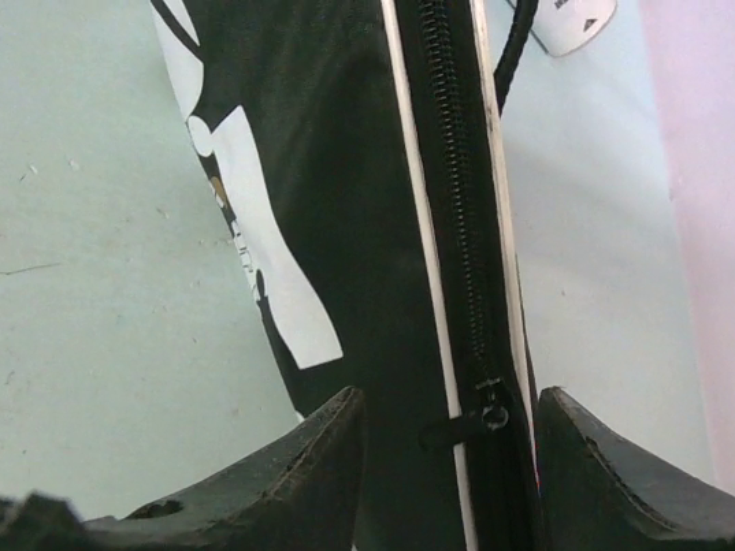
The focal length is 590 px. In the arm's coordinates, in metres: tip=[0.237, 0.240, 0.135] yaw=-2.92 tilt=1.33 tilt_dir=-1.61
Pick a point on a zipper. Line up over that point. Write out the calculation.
Zipper: at (492, 429)
Where the gripper would land: (448, 399)
Error right in the image ≈ 0.008 m
Error up in the image ≈ -0.008 m
Image right, in the arm's axes = (cos(yaw), sin(yaw)) = (cos(-2.92), sin(-2.92)) = (-0.976, -0.220)
Image up, in the arm's axes = (-sin(yaw), cos(yaw)) = (0.220, -0.976)
Move = error right × image right + error up × image up = 0.008 × (-0.976, -0.220) + (-0.008) × (0.220, -0.976) = (-0.010, 0.006) m
New position = tip + move = (0.237, 0.240) + (-0.010, 0.006) = (0.227, 0.246) m
Distance to move = √((-0.010)² + 0.006²) = 0.012 m
Lined up to begin with (within 0.02 m)? 0.012 < 0.02, so yes
